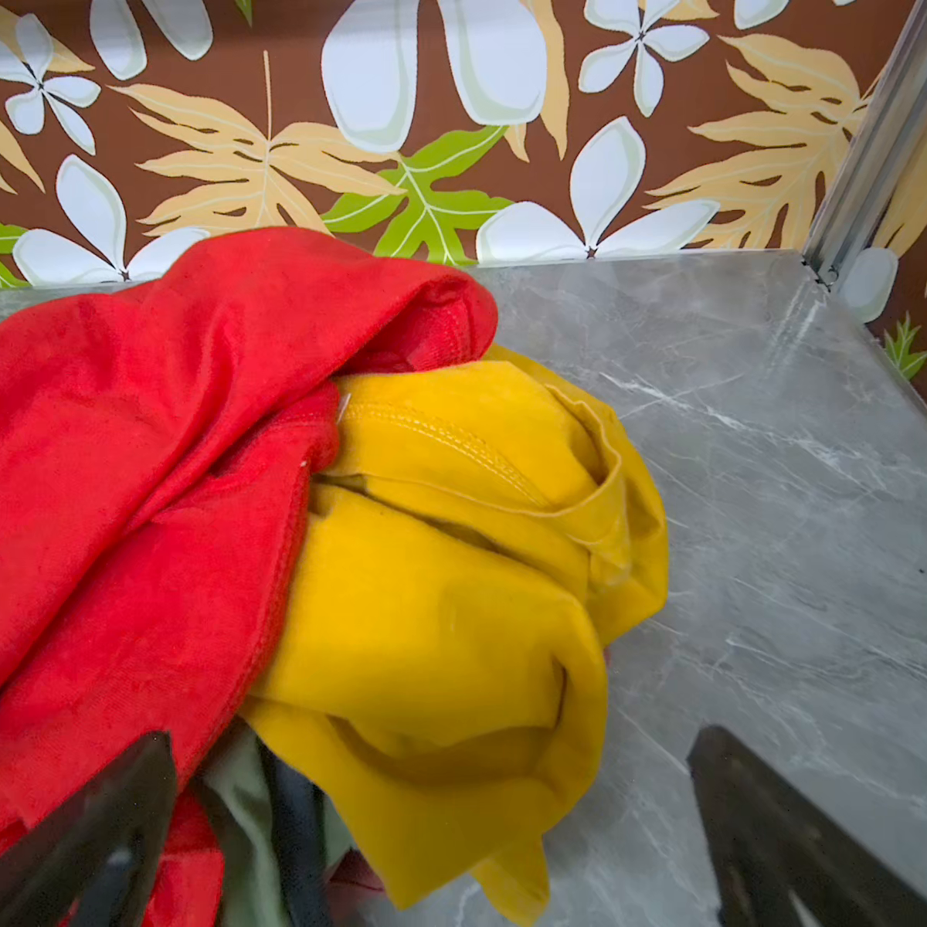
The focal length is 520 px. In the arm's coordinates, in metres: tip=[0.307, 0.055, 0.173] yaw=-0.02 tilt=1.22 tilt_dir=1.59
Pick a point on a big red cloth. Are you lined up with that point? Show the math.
Big red cloth: at (50, 497)
Going straight down, the gripper lands at: (447, 834)
Error right in the image ≈ -0.118 m
Error up in the image ≈ 0.076 m
Image right, in the arm's axes = (cos(yaw), sin(yaw)) = (cos(-0.02), sin(-0.02)) = (1.000, -0.020)
Image up, in the arm's axes = (-sin(yaw), cos(yaw)) = (0.020, 1.000)
Move = error right × image right + error up × image up = -0.118 × (1.000, -0.020) + 0.076 × (0.020, 1.000) = (-0.116, 0.078) m
Goal = tip + move = (0.307, 0.055) + (-0.116, 0.078) = (0.191, 0.133) m
Length of the move = √((-0.116)² + 0.078²) = 0.140 m
Lined up (within 0.02 m)? 0.140 ≥ 0.02, so no
